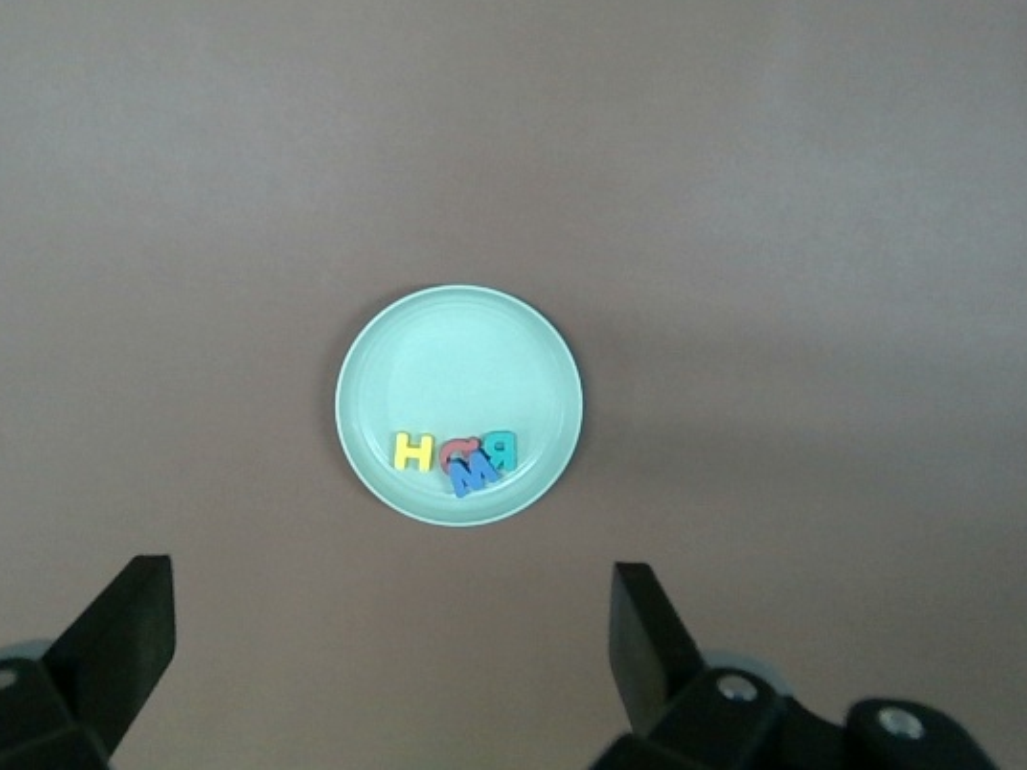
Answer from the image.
Width of the mint green plate at column 455, row 362 greater than 0.3 metres? Reply YES or NO.

NO

